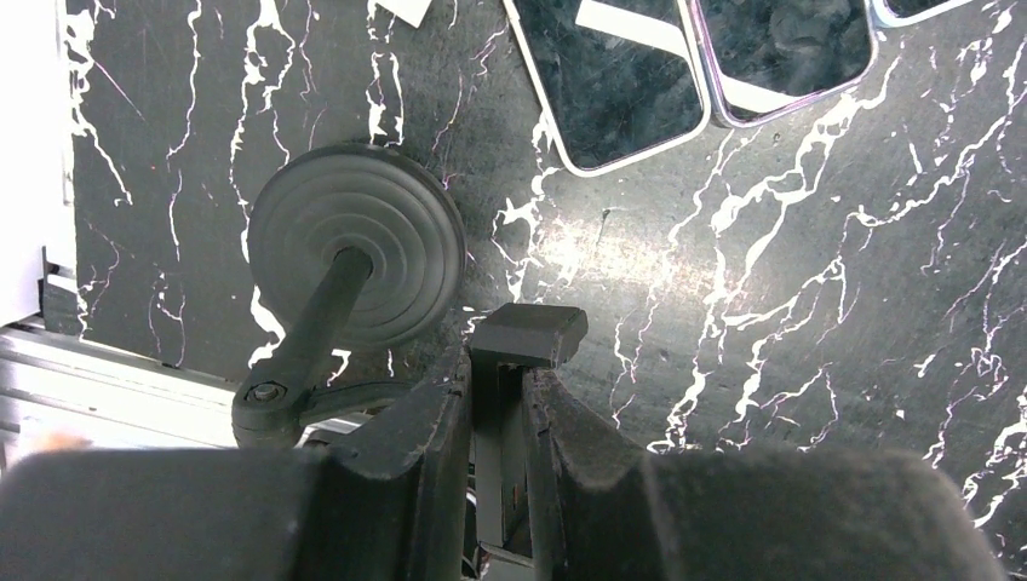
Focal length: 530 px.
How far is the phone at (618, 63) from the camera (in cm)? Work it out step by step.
Physical size ≈ 7.7 cm
Endpoints: (537, 93), (694, 36)
Apparent size = √((694 - 537)² + (93 - 36)²) = 167 px
Distance = focal length × physical size / apparent size = 530 × 7.7 / 167 = 24.4 cm
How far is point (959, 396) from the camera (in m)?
0.319
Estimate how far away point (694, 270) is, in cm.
29.5
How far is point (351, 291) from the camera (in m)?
0.237
